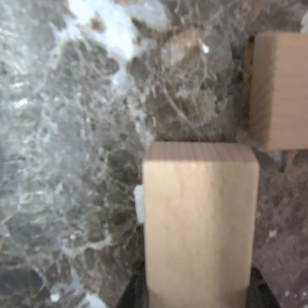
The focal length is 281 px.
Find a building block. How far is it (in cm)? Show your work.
Pixel: (198, 212)
Opposite edges: (145, 258), (251, 258)
Size in the image = 251 - 145 = 106 px
Physical size: about 3.0 cm
Distance from the camera = focal length * physical size / size in the image = 281 * 3.0 / 106 = 8.0 cm
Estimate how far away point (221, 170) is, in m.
0.073
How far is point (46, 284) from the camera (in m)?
0.091
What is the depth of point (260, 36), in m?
0.077
